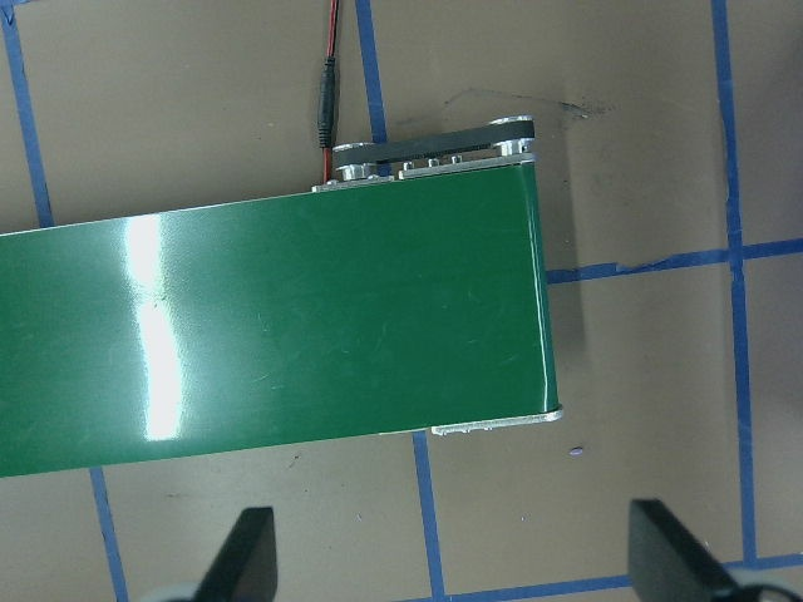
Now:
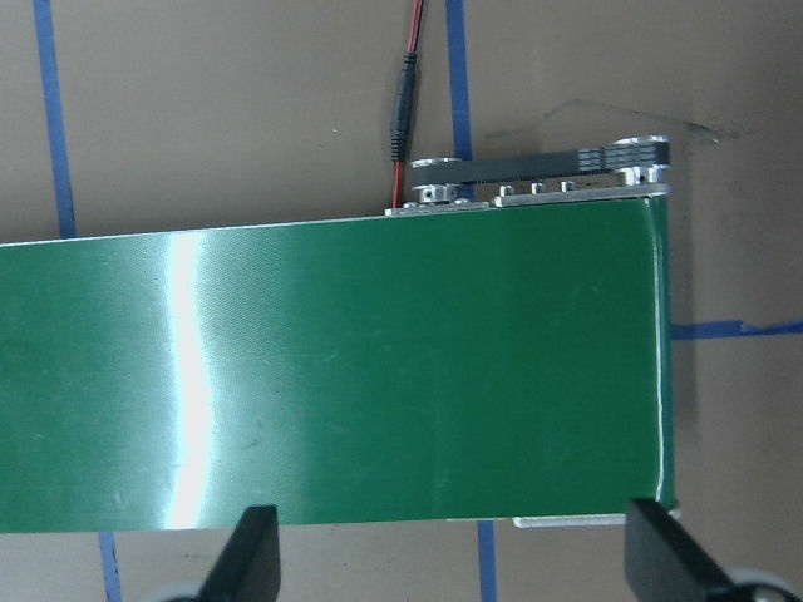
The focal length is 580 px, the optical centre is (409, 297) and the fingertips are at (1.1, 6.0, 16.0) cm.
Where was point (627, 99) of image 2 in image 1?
[511, 86]
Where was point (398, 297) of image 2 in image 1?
[324, 257]
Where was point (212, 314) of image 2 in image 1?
[171, 280]
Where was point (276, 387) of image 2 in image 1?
[230, 336]
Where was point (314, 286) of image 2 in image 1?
[255, 252]
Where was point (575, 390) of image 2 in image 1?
[472, 322]
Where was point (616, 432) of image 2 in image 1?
[508, 352]
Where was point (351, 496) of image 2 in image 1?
[295, 420]
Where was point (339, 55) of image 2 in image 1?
[270, 62]
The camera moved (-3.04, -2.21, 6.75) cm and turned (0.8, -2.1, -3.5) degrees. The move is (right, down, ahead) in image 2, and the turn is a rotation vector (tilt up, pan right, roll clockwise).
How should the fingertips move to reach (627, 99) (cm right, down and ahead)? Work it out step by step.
In image 1: (511, 86)
Lens distortion: small
Without the rotation = (511, 86) rotated by (-0.8, 2.1, 3.5) degrees = (545, 101)
Disparity in x = 545 - 627 = -82 px
Pixels from centre = 545 - 409 = 136 px
Depth = (focal length * move right - pixels from centre * move ahead) / disparity = (580 * (-3.04) - 136 * 6.75) / (-82) = (-1763.2 - 918) / (-82) = -2681.2 / (-82) = 32.7 cm
Right of the camera = (x - centre x) * depth / focal length = (627 - 409) * 32.7 / 580 = 12.3 cm
Down from the camera = (y - centre y) * depth / focal length = (99 - 297) * 32.7 / 580 = -11.2 cm
Offset = (right, down, depth) - fingertips = (12.3, -11.2, 32.7) - (1.1, 6.0, 16.0) = (11.2, -17.2, 16.7) cm
Would the fingertips close on that exact spot? no
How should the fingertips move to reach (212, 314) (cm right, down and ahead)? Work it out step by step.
In image 1: (171, 280)
Lens distortion: small
Without the rotation = (171, 280) rotated by (-0.8, 2.1, 3.5) degrees = (197, 275)
Disparity in y = 275 - 314 = -39 px
Pixels from centre = 275 - 297 = -22 px
Depth = (focal length * move down - pixels from centre * move ahead) / disparity = (580 * (-2.21) - (-22) * 6.75) / (-39) = (-1281.8 - (-148.5)) / (-39) = -1133.3 / (-39) = 29.1 cm
Right of the camera = (x - centre x) * depth / focal length = (212 - 409) * 29.1 / 580 = -9.9 cm
Down from the camera = (y - centre y) * depth / focal length = (314 - 297) * 29.1 / 580 = 0.9 cm
Offset = (right, down, depth) - fingertips = (-9.9, 0.9, 29.1) - (1.1, 6.0, 16.0) = (-11.0, -5.1, 13.1) cm
Would the fingertips close on that exact spot? no
